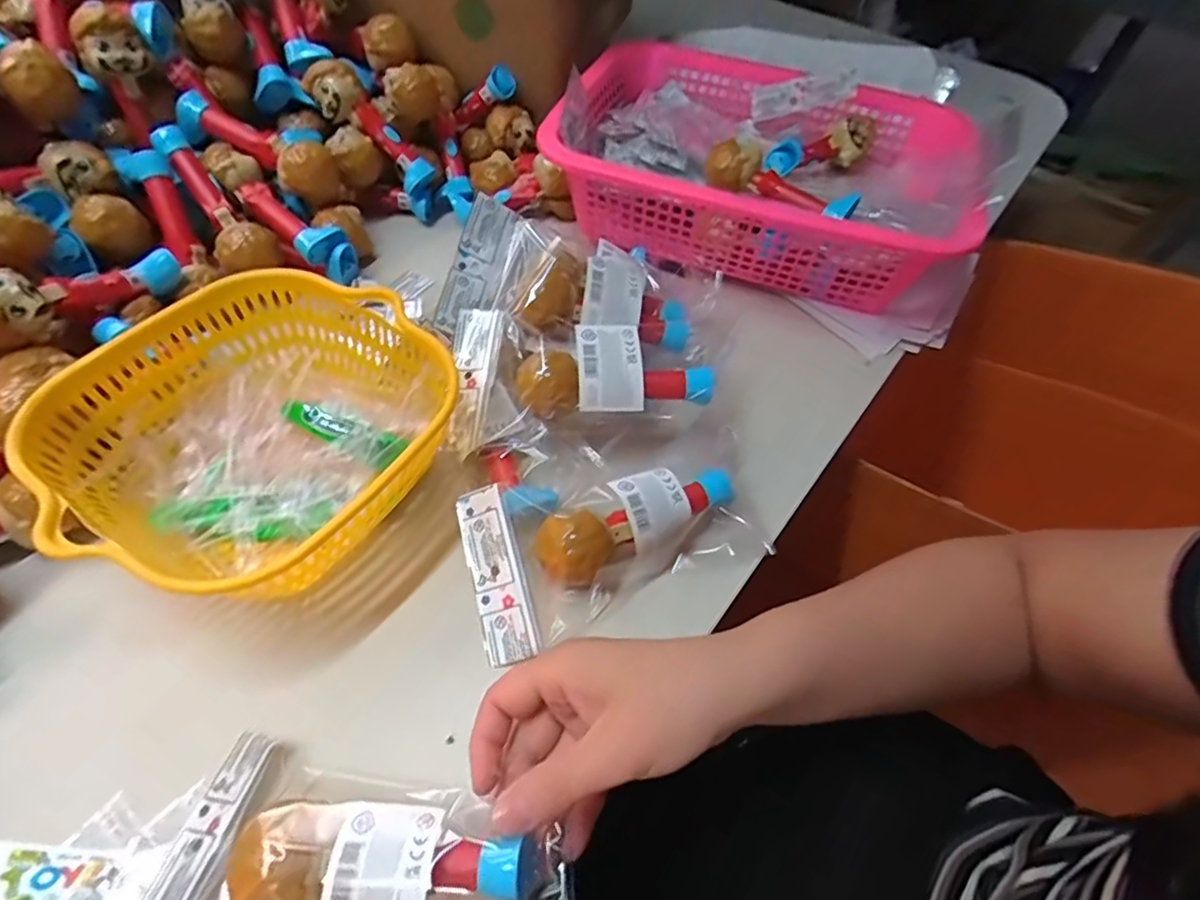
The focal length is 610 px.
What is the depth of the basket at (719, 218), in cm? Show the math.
Edge pixels: (543, 124), (989, 227)
Physical size ≈ 41.6 cm
Size in pixels = √((989 − 543)² + (227 − 124)²) = 458 px
Distance from the camera = focal length × physical size ÷ size in pixels = 610 × 41.6 ÷ 458 = 55.4 cm
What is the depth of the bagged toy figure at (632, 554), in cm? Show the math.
Edge pixels: (468, 572), (736, 454)
Physical size ≈ 17.5 cm
Size in pixels = √((736 − 468)² + (572 − 454)²) = 293 px
Distance from the camera = focal length × physical size ÷ size in pixels = 610 × 17.5 ÷ 293 = 36.4 cm
